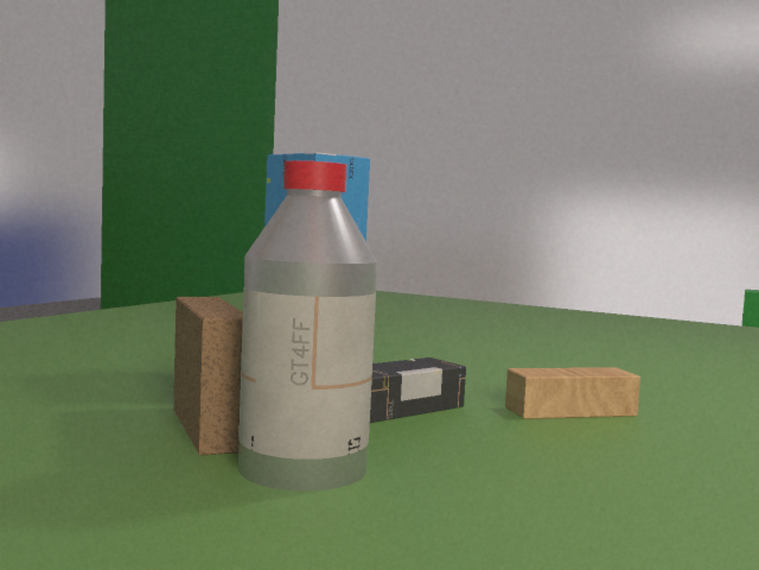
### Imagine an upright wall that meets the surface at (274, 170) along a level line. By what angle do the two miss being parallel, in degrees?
0°.

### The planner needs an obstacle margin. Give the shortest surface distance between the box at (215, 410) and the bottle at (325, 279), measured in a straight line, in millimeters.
4 millimeters.

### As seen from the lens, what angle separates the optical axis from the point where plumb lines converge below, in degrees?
85°.

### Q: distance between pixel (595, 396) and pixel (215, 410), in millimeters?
256 millimeters.

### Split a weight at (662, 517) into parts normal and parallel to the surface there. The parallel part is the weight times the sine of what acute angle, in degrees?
0°.

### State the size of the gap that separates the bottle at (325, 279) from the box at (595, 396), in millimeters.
142 millimeters.

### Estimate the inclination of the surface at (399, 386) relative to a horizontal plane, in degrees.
90°.

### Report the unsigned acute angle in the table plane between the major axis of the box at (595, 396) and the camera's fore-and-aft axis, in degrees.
75°.

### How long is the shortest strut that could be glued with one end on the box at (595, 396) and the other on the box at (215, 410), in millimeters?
185 millimeters.

